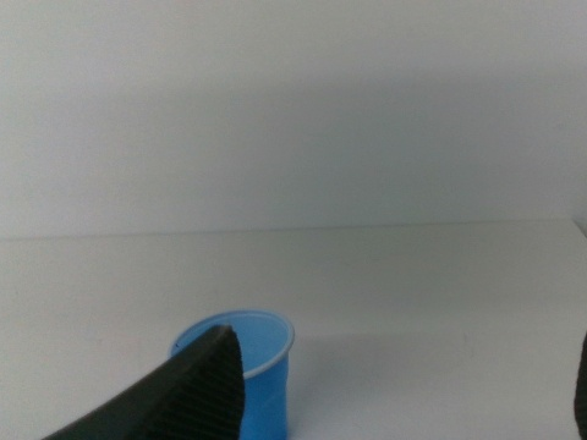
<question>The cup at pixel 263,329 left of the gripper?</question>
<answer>yes</answer>
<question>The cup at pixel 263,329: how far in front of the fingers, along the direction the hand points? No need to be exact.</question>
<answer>20cm</answer>
